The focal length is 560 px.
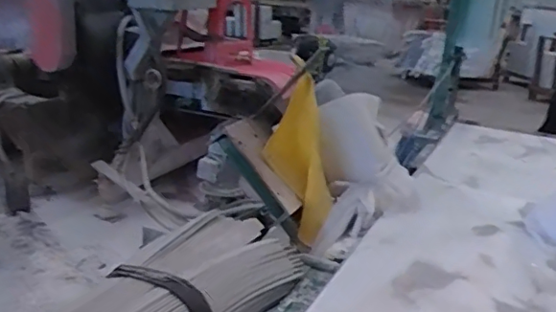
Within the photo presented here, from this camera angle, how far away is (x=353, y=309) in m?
1.107

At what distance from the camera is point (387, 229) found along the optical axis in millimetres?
1422

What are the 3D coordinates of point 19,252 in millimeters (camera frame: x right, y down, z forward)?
(-1186, 442, 2571)

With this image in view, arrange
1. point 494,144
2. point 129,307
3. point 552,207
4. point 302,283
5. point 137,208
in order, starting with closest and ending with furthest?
point 129,307 → point 302,283 → point 552,207 → point 494,144 → point 137,208

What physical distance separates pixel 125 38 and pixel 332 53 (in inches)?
39.89

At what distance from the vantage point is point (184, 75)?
2.680 meters

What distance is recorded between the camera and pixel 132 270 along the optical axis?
4.000ft

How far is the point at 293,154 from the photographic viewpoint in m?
1.519

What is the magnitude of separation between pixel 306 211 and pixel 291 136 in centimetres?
21.0

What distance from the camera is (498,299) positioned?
3.889 feet

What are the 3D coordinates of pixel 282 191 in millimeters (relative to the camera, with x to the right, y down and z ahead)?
(11, 95, 1488)

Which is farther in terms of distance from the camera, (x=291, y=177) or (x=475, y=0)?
(x=475, y=0)

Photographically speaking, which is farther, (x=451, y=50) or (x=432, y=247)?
(x=451, y=50)

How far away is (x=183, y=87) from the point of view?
2.760m

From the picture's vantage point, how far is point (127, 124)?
266.8 centimetres

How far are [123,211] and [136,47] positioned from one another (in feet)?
2.704

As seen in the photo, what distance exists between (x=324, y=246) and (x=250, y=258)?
0.284m

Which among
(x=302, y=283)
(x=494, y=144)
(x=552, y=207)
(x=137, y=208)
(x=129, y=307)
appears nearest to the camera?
(x=129, y=307)

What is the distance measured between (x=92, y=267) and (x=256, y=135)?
1.265 meters

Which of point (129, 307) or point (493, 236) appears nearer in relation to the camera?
point (129, 307)

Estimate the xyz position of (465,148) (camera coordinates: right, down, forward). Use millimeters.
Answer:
(726, -28, 2169)

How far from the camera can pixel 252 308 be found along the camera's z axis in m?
1.209

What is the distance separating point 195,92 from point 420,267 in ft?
5.918
